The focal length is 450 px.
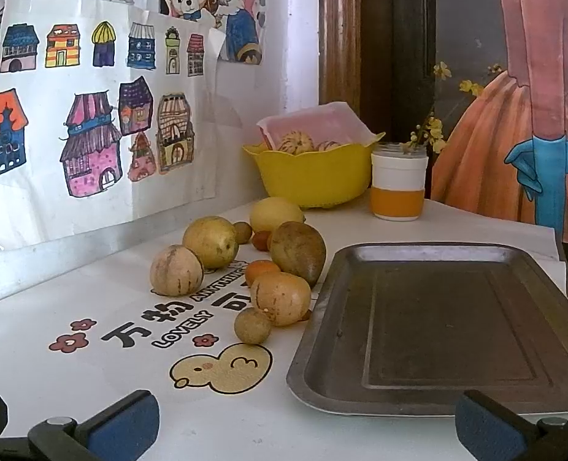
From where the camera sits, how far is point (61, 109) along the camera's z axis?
41.3cm

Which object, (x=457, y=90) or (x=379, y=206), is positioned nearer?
(x=379, y=206)

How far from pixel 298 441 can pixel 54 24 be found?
428 mm

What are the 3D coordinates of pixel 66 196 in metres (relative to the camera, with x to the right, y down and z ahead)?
(-0.223, -0.040, 0.435)

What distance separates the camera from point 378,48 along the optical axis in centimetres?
83.5

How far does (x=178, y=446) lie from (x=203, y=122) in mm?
493

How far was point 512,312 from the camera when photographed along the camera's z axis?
33.1cm

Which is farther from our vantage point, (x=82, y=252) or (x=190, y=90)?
(x=190, y=90)

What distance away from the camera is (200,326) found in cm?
33.8

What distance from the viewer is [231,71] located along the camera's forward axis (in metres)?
0.671

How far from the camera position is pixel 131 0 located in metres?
0.472

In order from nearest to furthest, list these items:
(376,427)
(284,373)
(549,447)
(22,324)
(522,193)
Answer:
(549,447) < (376,427) < (284,373) < (22,324) < (522,193)

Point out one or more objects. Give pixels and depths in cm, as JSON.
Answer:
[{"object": "pale striped melon", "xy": [176, 270], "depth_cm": 37.9}, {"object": "striped orange-yellow fruit", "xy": [281, 297], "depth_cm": 32.1}, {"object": "empty metal tray", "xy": [456, 328], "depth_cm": 32.0}, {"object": "dark green mango-like fruit", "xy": [299, 251], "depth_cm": 40.2}, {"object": "yellow bowl", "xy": [314, 178], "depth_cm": 64.3}, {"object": "yellow-green round fruit", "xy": [211, 242], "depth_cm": 43.1}]

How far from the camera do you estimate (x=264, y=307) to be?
1.058 feet

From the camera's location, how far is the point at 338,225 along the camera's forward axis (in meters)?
0.610

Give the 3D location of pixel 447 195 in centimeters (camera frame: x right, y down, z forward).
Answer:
(34.6, -8.0, 93.9)

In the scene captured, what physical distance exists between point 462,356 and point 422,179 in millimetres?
389

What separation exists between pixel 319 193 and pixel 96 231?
317 mm
